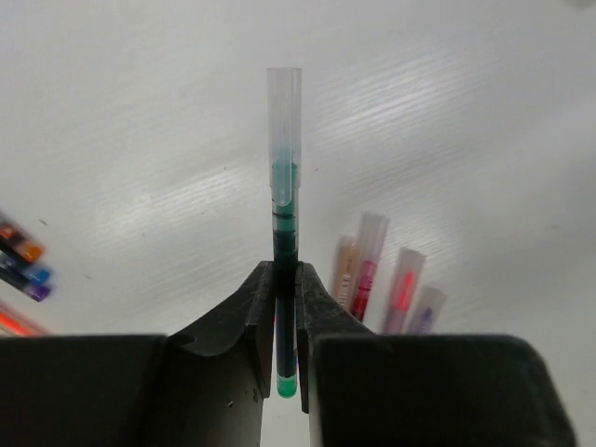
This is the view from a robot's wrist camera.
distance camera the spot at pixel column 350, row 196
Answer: That's 23.6 centimetres.
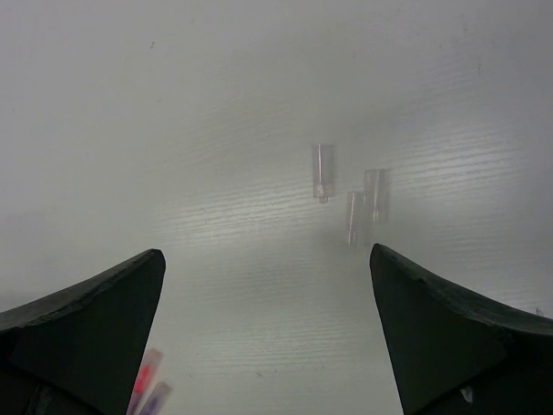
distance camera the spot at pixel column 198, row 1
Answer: That's 30.5 centimetres.
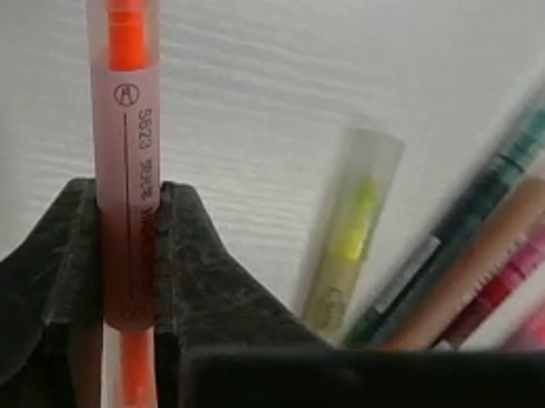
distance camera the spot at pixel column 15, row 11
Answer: That's 19.0 centimetres.
